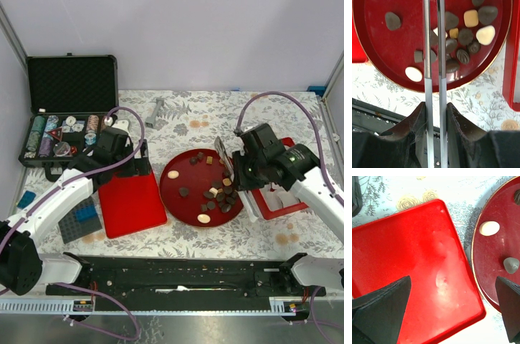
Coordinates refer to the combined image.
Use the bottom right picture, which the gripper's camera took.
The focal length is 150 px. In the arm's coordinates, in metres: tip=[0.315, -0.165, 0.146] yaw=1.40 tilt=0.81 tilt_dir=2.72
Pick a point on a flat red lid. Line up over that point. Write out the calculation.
Flat red lid: pixel (394, 256)
Going straight down, the gripper lands at: (435, 265)
Offset right in the picture ≈ -0.071 m
Offset up in the picture ≈ 0.016 m
Picture right, in the arm's axes = (cos(yaw), sin(yaw)) = (cos(1.40), sin(1.40)) = (0.170, 0.985)
Picture up, in the arm's axes = (-sin(yaw), cos(yaw)) = (-0.985, 0.170)
Move = offset right × picture right + offset up × picture up = -0.071 × (0.170, 0.985) + 0.016 × (-0.985, 0.170) = (-0.028, -0.067) m
New position = tip + move = (0.315, -0.165) + (-0.028, -0.067) = (0.287, -0.232) m
Distance to move = √((-0.028)² + (-0.067)²) = 0.073 m
Lined up to begin with (within 0.02 m)? 0.073 ≥ 0.02, so no
